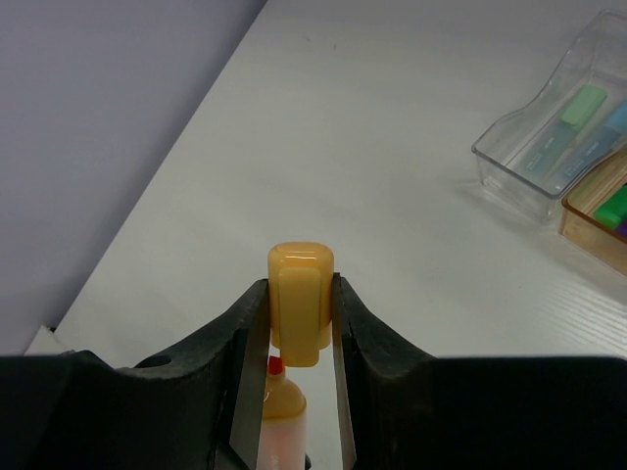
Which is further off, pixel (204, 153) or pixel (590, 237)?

pixel (204, 153)

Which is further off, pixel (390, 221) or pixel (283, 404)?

pixel (390, 221)

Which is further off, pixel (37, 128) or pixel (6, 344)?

pixel (6, 344)

